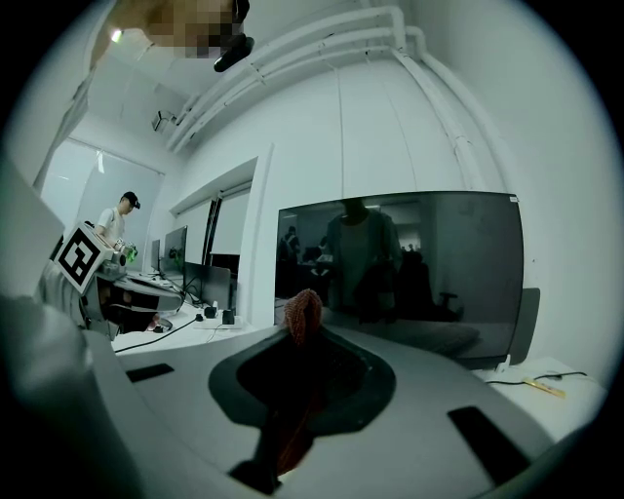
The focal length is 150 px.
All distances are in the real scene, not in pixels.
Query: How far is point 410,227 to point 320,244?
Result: 20.5 cm.
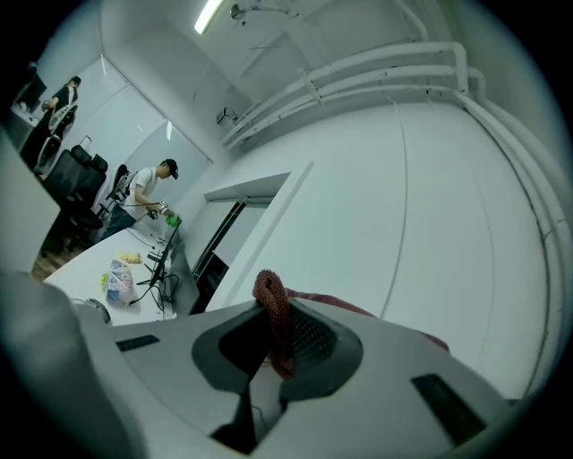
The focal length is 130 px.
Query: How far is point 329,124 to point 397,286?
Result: 133.4 cm.
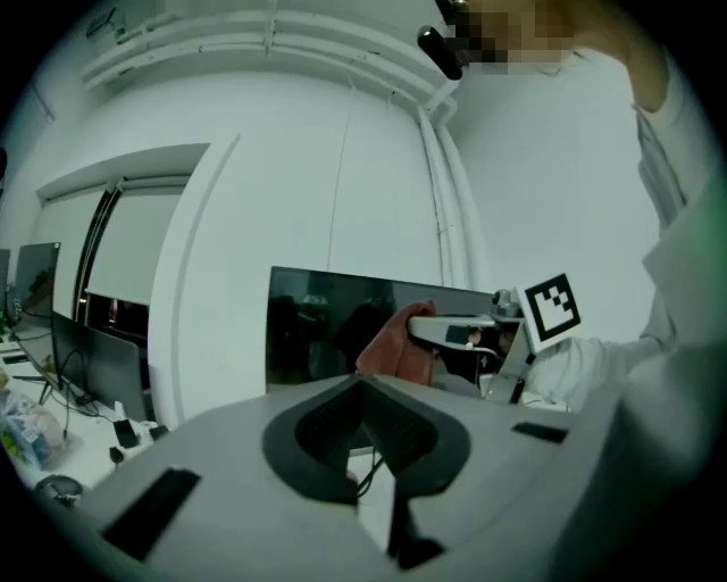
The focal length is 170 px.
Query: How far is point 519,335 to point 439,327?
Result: 8.5 cm.
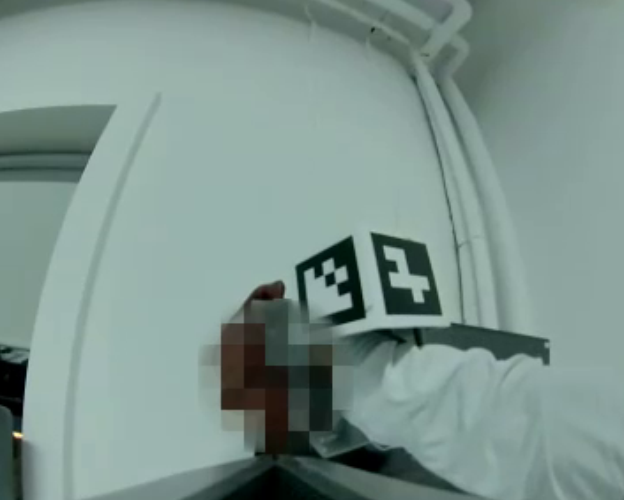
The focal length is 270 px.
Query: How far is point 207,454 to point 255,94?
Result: 101.0 cm.
